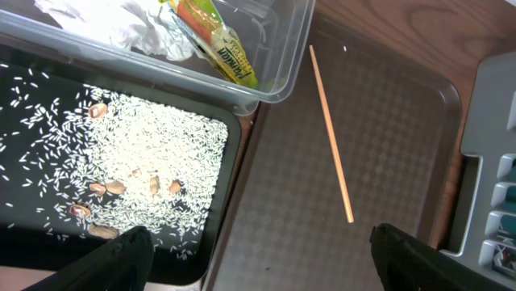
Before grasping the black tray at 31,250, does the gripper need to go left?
yes

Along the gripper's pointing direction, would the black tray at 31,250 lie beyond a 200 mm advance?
no

